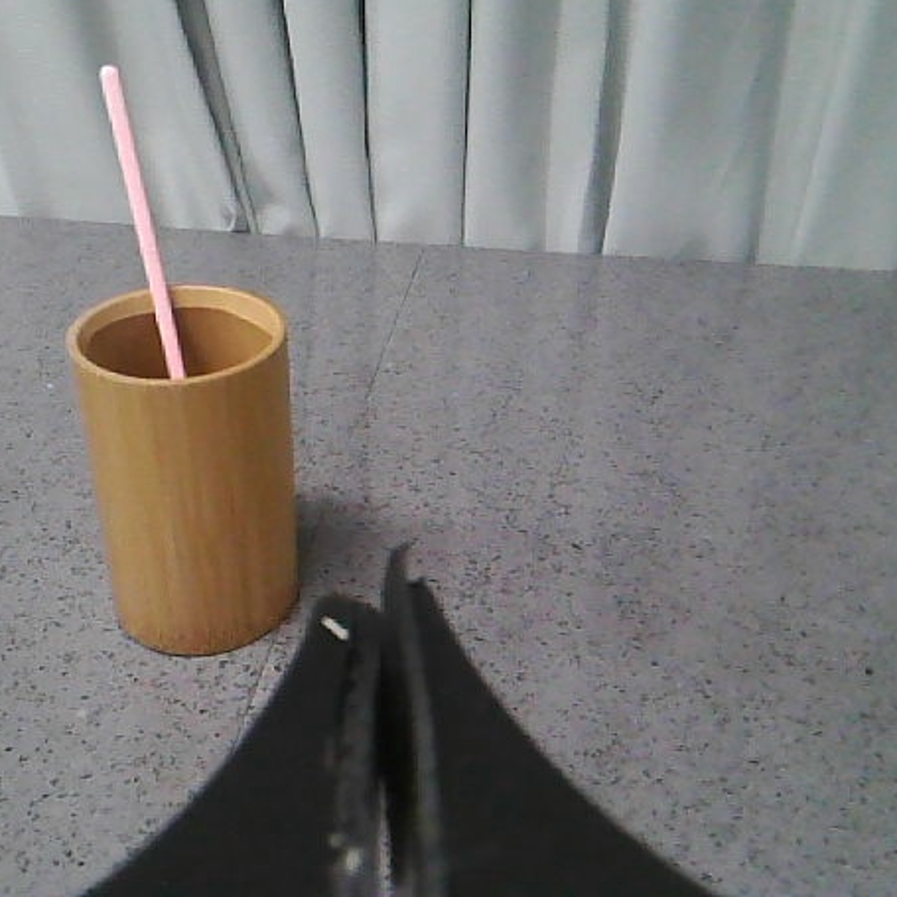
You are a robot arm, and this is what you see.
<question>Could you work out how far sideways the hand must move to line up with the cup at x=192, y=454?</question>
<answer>Left 64 millimeters.</answer>
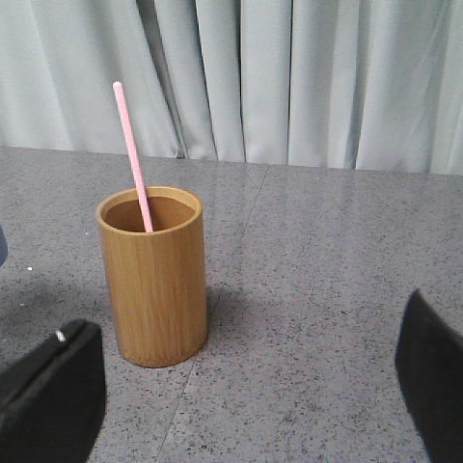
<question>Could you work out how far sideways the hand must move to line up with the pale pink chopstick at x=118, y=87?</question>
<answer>Left 103 millimeters.</answer>
